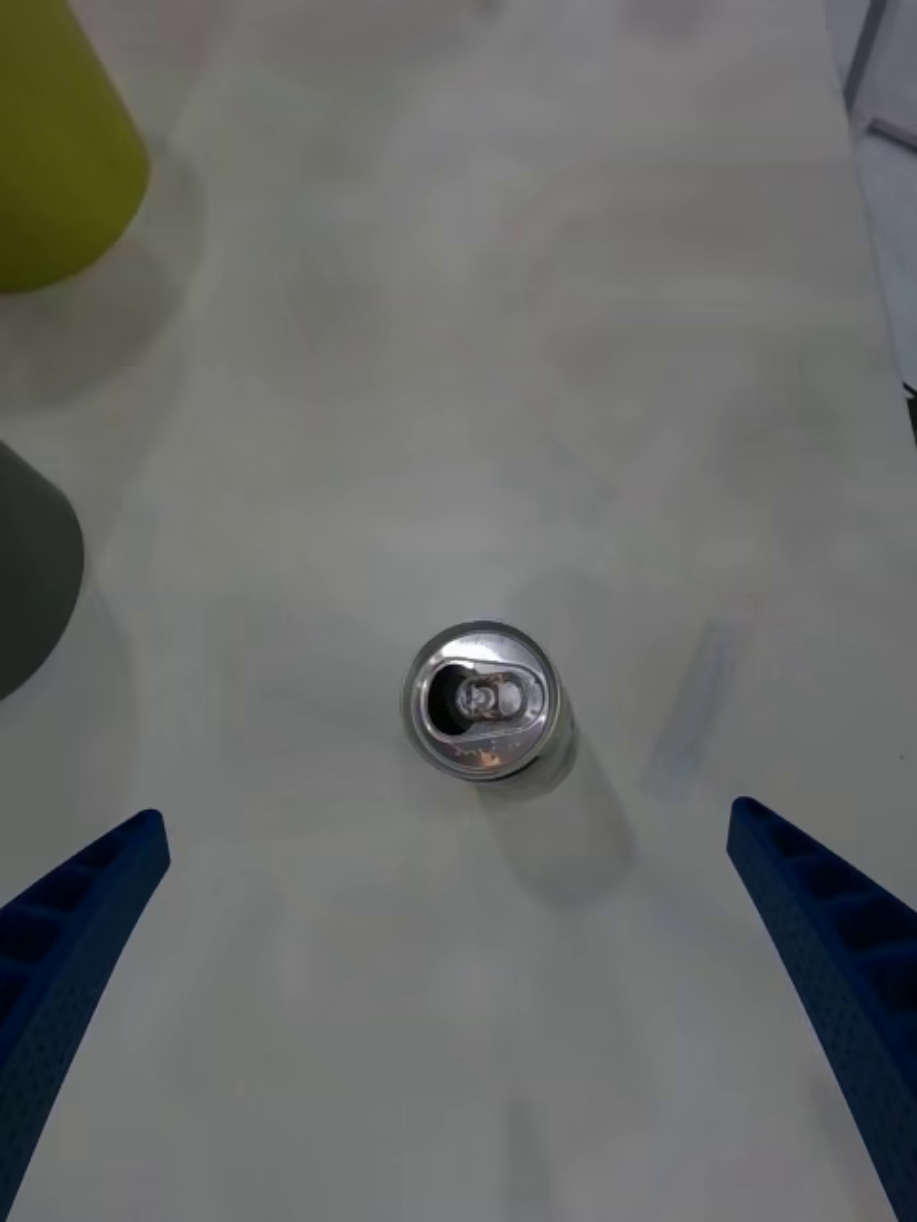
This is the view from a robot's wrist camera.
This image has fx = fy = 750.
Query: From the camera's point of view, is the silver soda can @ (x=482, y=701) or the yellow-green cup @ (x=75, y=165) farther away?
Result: the yellow-green cup
